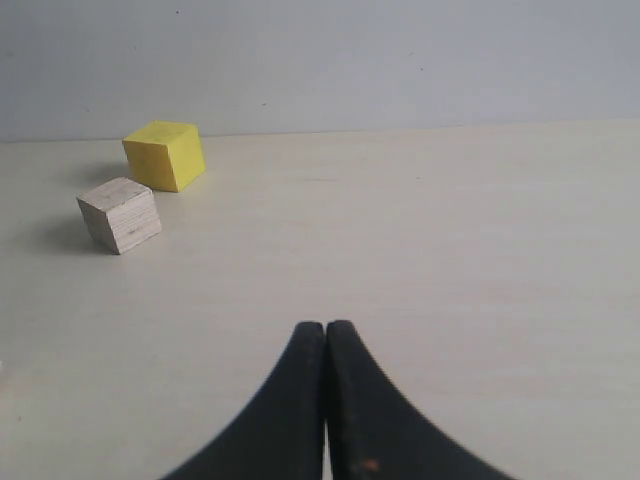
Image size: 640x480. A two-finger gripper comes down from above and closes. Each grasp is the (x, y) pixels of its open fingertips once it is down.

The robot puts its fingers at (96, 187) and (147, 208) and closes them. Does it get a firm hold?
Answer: No

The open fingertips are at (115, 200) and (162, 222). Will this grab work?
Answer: Yes

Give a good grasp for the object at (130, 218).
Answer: [[85, 242], [160, 202]]

